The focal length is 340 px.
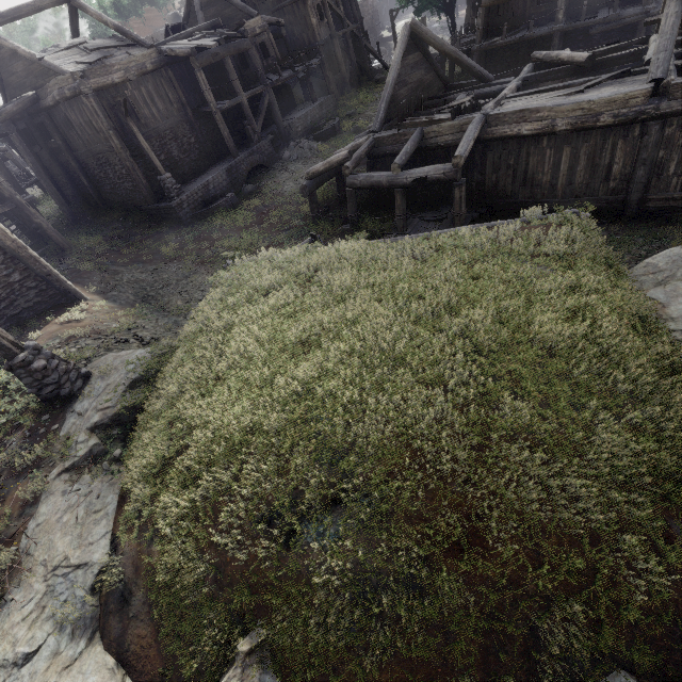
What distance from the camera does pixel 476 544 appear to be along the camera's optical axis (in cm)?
354

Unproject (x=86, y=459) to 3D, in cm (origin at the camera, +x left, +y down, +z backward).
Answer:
(467, 218, -627)

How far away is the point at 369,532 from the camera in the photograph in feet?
12.2

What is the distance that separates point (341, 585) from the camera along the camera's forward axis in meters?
3.67

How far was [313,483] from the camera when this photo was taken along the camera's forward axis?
4211mm

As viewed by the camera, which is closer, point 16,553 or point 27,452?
point 16,553

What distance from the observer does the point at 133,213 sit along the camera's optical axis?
66.6ft

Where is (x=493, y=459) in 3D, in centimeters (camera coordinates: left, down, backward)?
(-174, 135, -389)

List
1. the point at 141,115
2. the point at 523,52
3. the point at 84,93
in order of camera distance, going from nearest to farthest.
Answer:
1. the point at 84,93
2. the point at 141,115
3. the point at 523,52

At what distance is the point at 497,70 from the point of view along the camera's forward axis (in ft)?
82.0

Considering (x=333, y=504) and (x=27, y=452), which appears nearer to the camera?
(x=333, y=504)

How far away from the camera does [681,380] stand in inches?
176

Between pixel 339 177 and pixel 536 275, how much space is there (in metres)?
13.7

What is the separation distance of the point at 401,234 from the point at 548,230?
7729 millimetres

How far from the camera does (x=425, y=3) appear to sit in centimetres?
3105

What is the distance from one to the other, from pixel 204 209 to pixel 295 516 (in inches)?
718

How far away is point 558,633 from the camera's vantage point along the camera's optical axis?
3.14 meters

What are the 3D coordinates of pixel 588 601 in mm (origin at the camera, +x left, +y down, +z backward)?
(-2332, 2452, -3209)

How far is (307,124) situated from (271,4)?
1132cm

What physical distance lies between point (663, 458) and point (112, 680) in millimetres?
6699

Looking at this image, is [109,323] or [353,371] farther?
[109,323]

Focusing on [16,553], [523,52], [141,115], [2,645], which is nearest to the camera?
[2,645]

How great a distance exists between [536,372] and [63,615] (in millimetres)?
6900
